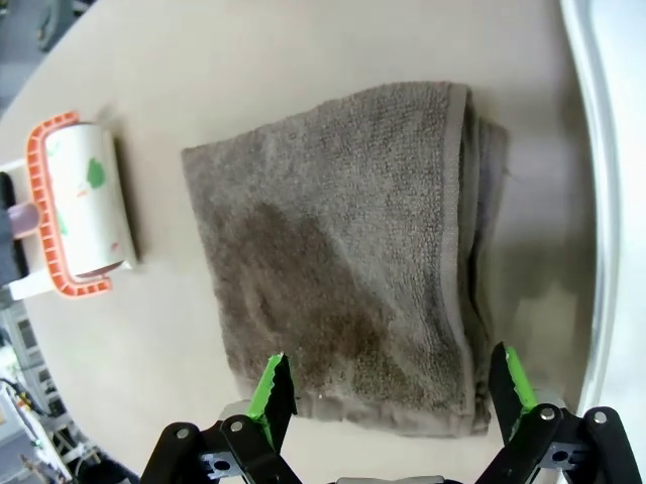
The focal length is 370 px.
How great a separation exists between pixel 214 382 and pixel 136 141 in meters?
0.18

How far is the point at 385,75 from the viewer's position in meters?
0.15

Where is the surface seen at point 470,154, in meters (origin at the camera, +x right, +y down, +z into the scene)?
(0.053, -0.034, 0.119)

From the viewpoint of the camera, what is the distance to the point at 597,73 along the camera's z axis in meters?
0.09

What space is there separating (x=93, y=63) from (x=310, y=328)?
0.28 meters

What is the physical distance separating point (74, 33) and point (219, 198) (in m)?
0.27

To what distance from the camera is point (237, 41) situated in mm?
175

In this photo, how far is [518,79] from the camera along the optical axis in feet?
0.39

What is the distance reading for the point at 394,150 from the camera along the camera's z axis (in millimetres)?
122

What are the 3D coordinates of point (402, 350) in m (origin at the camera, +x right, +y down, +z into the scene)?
(0.036, 0.042, 0.150)

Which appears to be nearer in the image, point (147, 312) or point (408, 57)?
point (408, 57)

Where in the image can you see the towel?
(343, 251)

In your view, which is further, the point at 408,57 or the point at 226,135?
the point at 226,135

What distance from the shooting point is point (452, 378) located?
5.39 inches

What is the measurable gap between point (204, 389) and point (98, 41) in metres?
0.30

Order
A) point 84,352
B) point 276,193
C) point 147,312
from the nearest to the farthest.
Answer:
1. point 276,193
2. point 147,312
3. point 84,352

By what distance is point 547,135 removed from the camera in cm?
12.0

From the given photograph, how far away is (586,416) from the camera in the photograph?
2.96 inches
